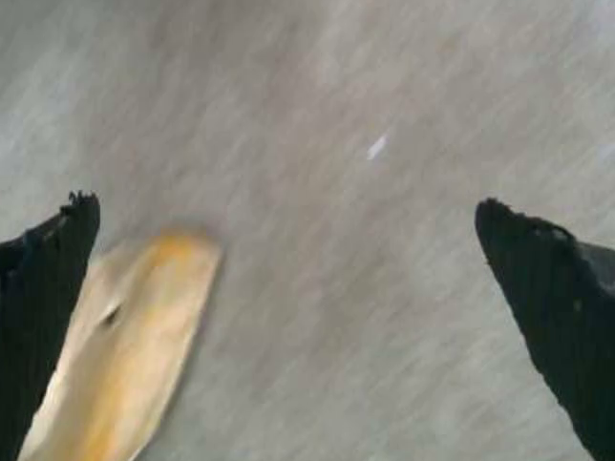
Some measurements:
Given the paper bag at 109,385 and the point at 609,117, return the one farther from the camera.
The point at 609,117

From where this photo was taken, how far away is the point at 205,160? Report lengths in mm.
324 millimetres

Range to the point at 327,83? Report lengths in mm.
331 millimetres

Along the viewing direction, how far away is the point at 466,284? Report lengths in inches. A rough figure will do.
13 inches

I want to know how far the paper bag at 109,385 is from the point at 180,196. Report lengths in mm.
107 millimetres

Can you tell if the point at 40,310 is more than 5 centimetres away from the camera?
Yes

